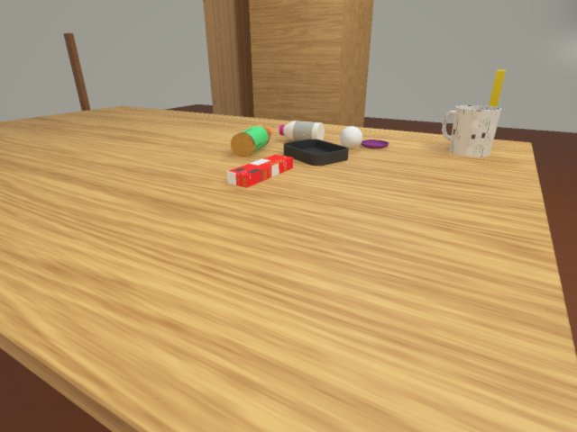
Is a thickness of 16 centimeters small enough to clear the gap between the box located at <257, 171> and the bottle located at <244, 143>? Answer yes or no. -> no
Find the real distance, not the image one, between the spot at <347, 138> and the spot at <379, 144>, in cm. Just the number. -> 12
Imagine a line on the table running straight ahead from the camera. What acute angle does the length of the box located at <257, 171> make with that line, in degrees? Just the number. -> 35
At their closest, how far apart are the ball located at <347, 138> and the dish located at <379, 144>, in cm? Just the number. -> 1
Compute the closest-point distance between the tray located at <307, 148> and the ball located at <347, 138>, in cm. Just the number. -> 4
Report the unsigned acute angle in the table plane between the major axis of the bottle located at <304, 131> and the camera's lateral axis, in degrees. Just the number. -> 27
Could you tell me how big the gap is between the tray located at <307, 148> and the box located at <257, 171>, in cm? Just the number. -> 5
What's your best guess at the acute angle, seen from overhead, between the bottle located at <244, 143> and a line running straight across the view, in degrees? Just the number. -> 73
